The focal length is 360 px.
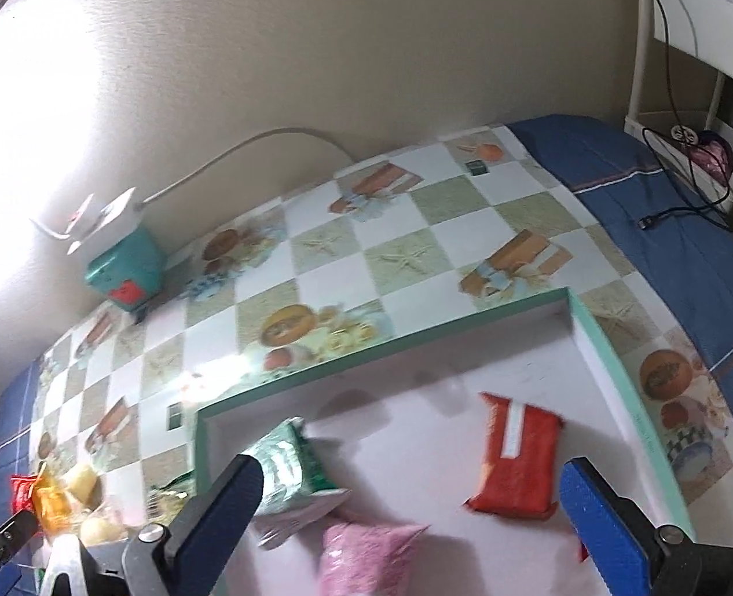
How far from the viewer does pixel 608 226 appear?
0.275 metres

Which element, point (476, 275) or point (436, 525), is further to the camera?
point (476, 275)

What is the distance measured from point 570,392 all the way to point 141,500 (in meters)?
0.362

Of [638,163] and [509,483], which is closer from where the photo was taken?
[509,483]

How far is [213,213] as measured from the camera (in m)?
0.411

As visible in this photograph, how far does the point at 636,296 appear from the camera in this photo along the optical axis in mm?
227

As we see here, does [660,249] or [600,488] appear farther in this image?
[660,249]

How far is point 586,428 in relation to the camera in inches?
7.19

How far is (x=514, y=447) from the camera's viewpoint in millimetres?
166

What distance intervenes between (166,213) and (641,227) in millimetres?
526

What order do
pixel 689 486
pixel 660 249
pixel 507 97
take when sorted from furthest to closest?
pixel 507 97 → pixel 660 249 → pixel 689 486

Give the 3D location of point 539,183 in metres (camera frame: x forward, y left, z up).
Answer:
(0.325, -0.173, 0.124)

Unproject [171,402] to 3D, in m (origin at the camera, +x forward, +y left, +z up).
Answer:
(0.286, 0.185, -0.088)

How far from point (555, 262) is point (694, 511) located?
223 millimetres

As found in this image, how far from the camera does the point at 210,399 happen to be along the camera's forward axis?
0.275 m

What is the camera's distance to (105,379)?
0.337m

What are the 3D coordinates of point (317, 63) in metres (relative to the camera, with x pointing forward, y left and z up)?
(0.322, 0.059, 0.255)

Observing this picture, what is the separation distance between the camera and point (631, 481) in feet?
0.499

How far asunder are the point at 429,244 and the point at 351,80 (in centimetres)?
21.4

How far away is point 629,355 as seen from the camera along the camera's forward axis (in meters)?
0.202

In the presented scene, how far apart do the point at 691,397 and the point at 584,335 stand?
0.101 meters

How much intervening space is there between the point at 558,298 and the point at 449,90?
30.1cm

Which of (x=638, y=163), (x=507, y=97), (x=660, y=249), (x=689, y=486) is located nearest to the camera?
(x=689, y=486)
